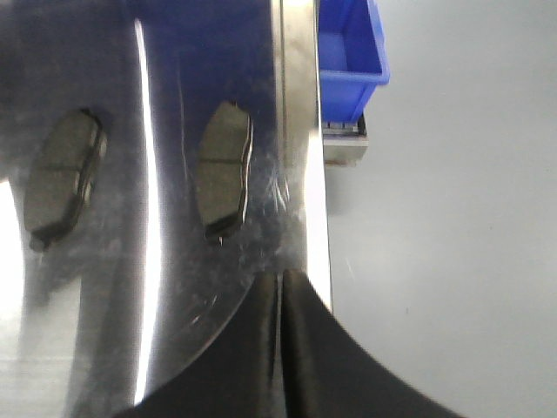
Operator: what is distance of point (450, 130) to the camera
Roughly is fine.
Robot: 1.22m, roughly.
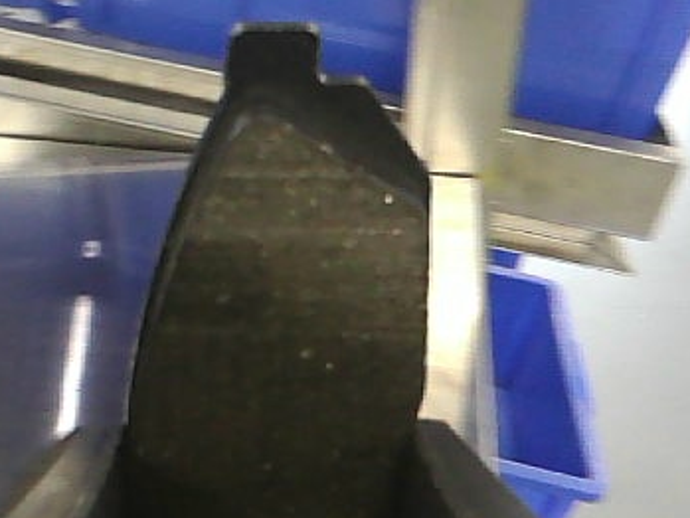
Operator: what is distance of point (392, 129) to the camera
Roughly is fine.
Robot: 0.12m, roughly.
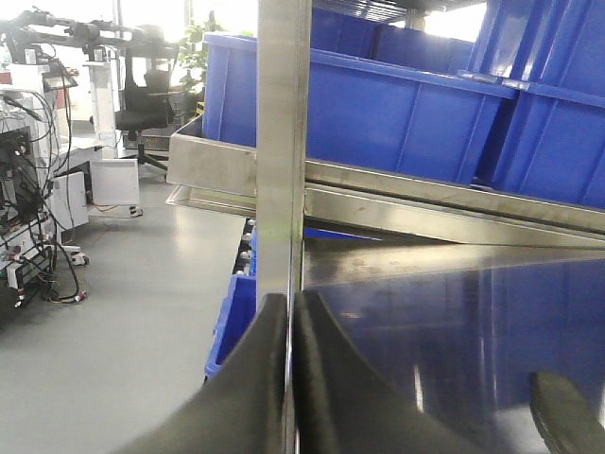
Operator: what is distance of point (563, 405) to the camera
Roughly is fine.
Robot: 0.35m, roughly.
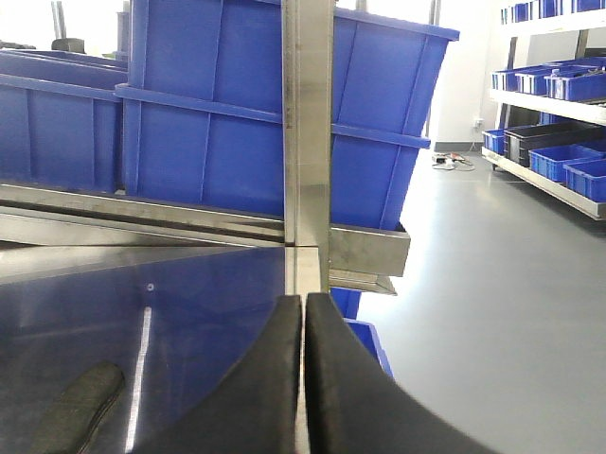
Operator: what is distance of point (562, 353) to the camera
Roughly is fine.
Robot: 1.63m, roughly.
